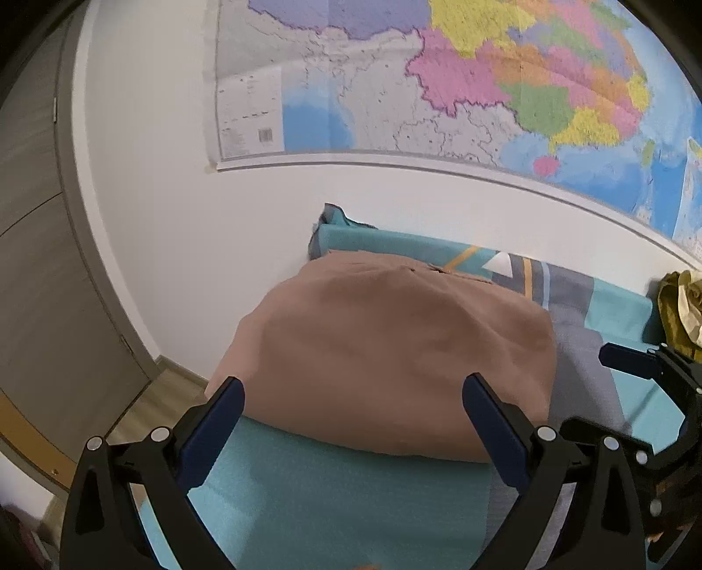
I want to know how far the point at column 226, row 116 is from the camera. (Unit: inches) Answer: About 14 inches.
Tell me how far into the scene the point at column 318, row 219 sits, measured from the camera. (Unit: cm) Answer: About 40 centimeters.
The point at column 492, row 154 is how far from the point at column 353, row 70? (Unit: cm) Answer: About 21 centimeters.
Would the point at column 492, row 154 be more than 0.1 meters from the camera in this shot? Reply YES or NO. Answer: YES.
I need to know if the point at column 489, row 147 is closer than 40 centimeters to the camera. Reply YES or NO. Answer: YES.
